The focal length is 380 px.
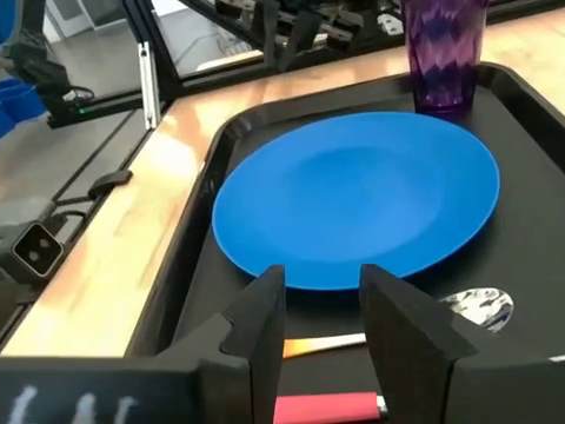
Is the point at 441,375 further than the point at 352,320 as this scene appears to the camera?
No

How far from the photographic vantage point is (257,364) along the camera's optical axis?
63 millimetres

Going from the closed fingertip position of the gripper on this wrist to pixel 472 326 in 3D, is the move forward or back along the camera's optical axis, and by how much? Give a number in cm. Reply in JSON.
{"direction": "back", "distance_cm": 4.2}

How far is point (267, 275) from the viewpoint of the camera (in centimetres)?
9.7

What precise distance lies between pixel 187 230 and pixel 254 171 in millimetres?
91

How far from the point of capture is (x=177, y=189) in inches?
17.09

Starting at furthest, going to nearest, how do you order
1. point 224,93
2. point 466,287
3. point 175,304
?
point 224,93 → point 175,304 → point 466,287

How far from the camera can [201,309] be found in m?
0.286

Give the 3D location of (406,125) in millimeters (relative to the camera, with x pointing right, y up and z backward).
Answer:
(123, 85, -374)

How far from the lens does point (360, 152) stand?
1.247ft

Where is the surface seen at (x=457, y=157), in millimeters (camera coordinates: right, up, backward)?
(148, 46, -320)

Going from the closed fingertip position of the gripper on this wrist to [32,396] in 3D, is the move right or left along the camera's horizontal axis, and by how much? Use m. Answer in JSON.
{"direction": "left", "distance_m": 0.035}

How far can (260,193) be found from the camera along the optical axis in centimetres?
36.2

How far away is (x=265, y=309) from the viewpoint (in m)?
0.075

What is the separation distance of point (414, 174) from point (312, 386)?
203 mm

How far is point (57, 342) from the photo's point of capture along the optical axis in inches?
11.62

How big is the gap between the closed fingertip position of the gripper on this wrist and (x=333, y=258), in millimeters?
178

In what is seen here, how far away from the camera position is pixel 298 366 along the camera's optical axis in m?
0.231

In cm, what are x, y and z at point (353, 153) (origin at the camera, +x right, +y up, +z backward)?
(7.2, 5.8, -38.1)

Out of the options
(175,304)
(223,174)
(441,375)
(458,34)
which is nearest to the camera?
(441,375)

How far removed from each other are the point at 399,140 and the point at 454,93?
0.084m

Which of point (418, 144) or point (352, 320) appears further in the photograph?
point (418, 144)

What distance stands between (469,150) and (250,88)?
39.4 centimetres

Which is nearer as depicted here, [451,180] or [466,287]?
[466,287]

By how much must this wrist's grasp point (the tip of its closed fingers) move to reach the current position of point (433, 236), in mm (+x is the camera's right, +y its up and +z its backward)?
(96, 2, -159)

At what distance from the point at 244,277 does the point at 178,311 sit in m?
0.056

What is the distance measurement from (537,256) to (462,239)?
5.2 centimetres
